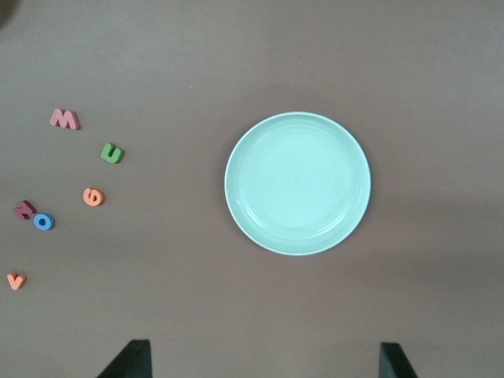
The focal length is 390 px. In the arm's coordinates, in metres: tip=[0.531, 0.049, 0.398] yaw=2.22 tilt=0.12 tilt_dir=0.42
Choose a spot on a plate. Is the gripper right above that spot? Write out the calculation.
Plate: pixel (297, 172)
Where the gripper would land: (291, 186)
Offset right in the picture ≈ 0.007 m
Offset up in the picture ≈ 0.020 m
Picture right, in the arm's axes = (cos(yaw), sin(yaw)) = (cos(2.22), sin(2.22)) = (-0.605, 0.797)
Picture up, in the arm's axes = (-sin(yaw), cos(yaw)) = (-0.797, -0.605)
Move = offset right × picture right + offset up × picture up = 0.007 × (-0.605, 0.797) + 0.020 × (-0.797, -0.605) = (-0.020, -0.007) m
Goal = tip + move = (0.531, 0.049) + (-0.020, -0.007) = (0.511, 0.042) m
Length of the move = √((-0.020)² + (-0.007)²) = 0.021 m
Lined up (within 0.02 m)? 0.021 ≥ 0.02, so no
